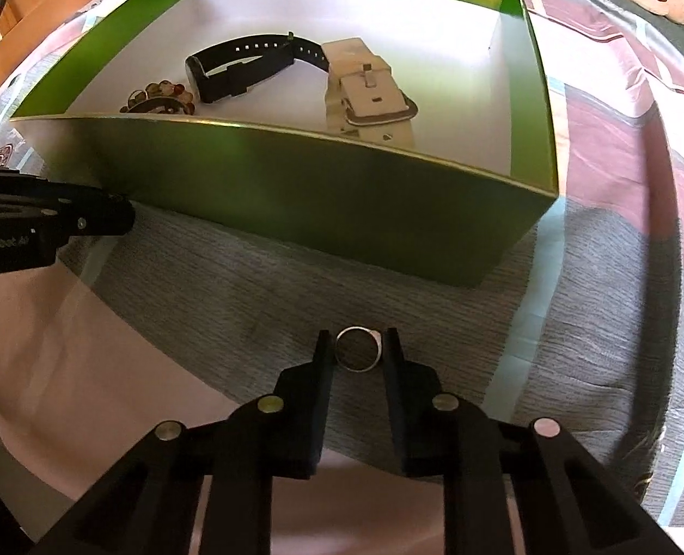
Operator: Identify the one closer to the camera: the spot at (275, 43) or the box at (307, 184). Reply in plain English.
Robot: It looks like the box at (307, 184) is nearer.
Operator: Identify the one closer to the camera: the spot at (423, 116) or the spot at (505, 266). Reply in plain English.
Robot: It looks like the spot at (505, 266) is nearer.
Operator: Identify the one closer to the camera: the spot at (139, 344) or the spot at (272, 173). Reply in plain English.
Robot: It looks like the spot at (272, 173) is nearer.
